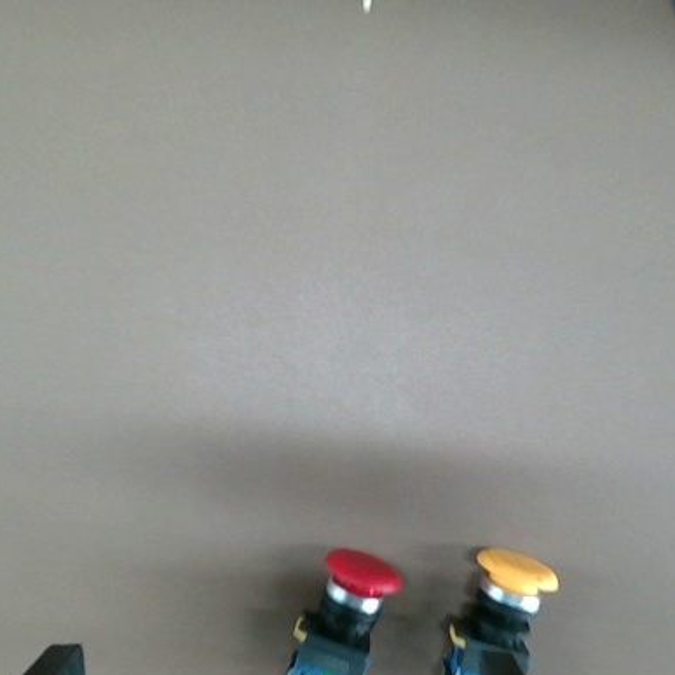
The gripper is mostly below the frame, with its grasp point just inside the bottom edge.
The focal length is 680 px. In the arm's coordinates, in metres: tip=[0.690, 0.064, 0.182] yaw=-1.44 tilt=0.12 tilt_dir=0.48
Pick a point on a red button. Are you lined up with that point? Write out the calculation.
Red button: at (356, 571)
Going straight down, the gripper lands at: (322, 538)
Error right in the picture ≈ 0.017 m
Error up in the picture ≈ -0.011 m
Picture right, in the arm's axes = (cos(yaw), sin(yaw)) = (cos(-1.44), sin(-1.44)) = (0.130, -0.991)
Picture up, in the arm's axes = (-sin(yaw), cos(yaw)) = (0.991, 0.130)
Move = error right · picture right + error up · picture up = 0.017 · (0.130, -0.991) + (-0.011) · (0.991, 0.130) = (-0.009, -0.018) m
Goal = tip + move = (0.690, 0.064) + (-0.009, -0.018) = (0.681, 0.046) m
Length of the move = √((-0.009)² + (-0.018)²) = 0.02012 m
Lined up (within 0.02 m)? 0.02012 ≥ 0.02, so no
